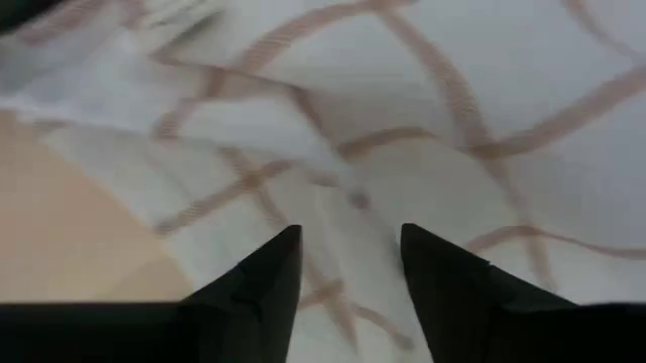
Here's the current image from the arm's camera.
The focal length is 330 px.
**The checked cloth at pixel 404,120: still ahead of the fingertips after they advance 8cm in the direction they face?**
no

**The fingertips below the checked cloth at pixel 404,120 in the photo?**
yes

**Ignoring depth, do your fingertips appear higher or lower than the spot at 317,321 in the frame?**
higher

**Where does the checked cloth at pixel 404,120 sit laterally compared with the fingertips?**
2.1cm right

